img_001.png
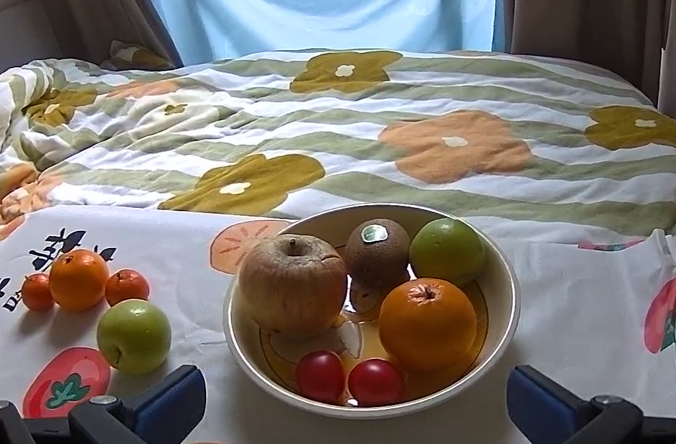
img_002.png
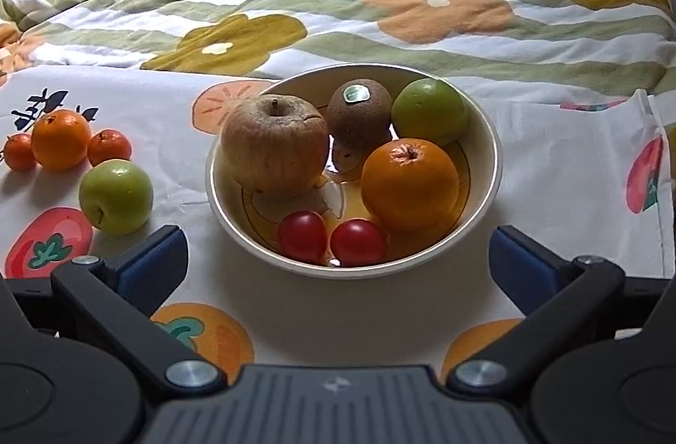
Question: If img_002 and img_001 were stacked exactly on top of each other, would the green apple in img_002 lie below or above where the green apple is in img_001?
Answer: Above.

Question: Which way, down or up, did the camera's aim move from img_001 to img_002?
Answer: Down.

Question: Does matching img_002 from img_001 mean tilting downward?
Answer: Yes.

